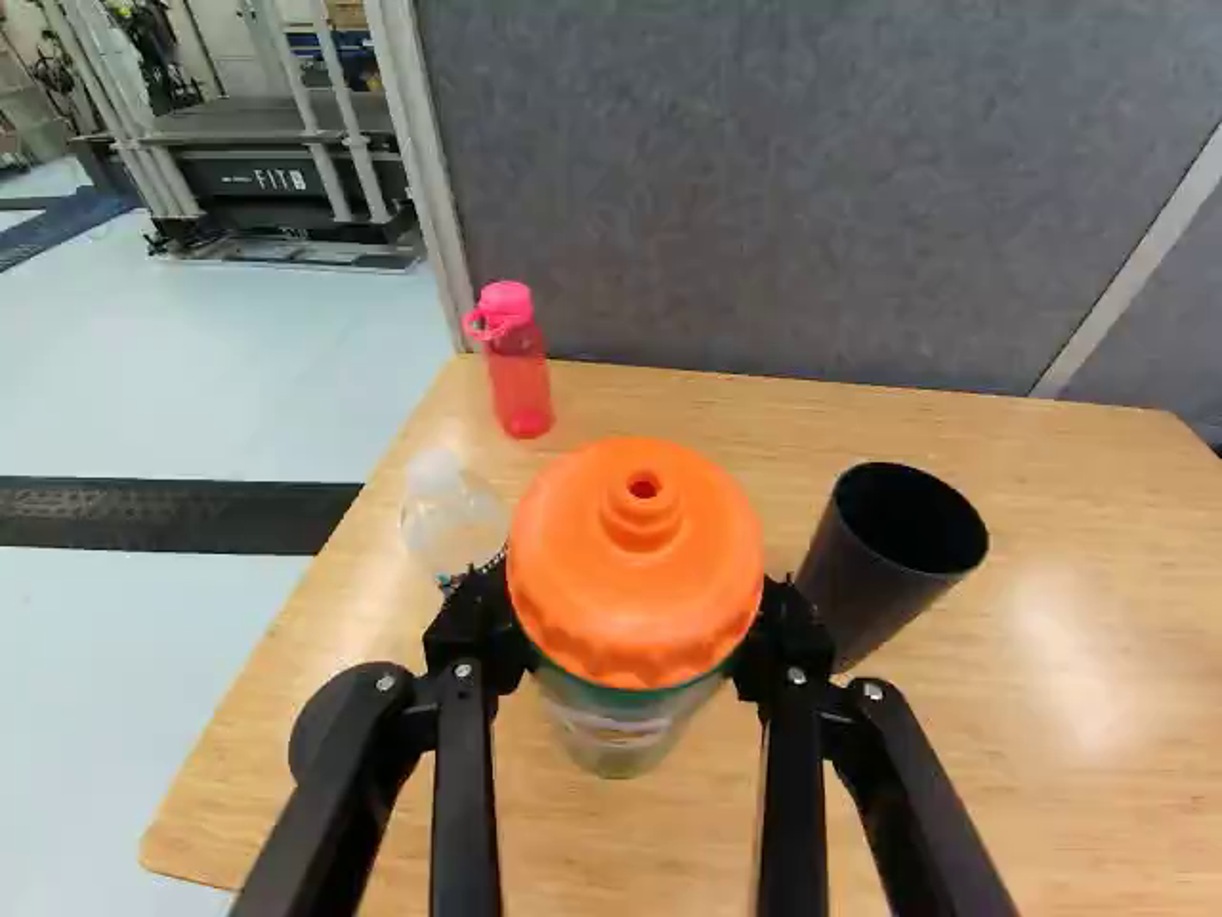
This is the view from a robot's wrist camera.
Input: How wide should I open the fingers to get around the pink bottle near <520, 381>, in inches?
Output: 2.5 in
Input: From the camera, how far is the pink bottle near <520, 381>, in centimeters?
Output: 49.5 cm
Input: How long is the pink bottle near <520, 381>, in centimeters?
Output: 17.4 cm
